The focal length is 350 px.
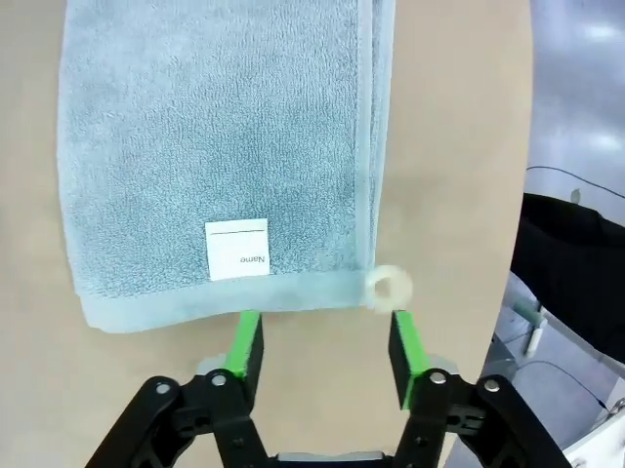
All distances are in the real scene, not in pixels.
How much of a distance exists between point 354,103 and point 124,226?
14.0 cm

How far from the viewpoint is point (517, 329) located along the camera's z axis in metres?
1.506

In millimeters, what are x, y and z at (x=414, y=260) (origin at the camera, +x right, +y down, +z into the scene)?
(63, 11, 216)

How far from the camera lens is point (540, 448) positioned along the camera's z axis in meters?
0.066

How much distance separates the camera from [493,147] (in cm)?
20.3

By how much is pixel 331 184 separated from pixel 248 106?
0.060 metres

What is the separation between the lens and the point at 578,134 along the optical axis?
4.117 feet

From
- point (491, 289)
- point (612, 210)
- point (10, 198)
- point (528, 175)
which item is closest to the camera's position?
point (10, 198)

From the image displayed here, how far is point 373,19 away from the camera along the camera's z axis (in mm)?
164

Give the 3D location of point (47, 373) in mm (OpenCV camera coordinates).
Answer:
(-187, 92, 186)

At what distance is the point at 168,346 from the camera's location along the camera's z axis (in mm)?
198

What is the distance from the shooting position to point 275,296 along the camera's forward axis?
202 millimetres

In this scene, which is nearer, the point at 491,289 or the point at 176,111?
the point at 176,111

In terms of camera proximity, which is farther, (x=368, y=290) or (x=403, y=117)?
(x=368, y=290)

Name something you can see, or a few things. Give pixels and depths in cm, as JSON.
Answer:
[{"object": "white tag", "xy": [237, 250], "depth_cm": 18.9}, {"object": "towel", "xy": [215, 127], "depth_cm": 16.7}]

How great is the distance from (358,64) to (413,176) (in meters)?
0.071

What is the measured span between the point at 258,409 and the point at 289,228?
13.2cm

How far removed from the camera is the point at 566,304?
0.591m
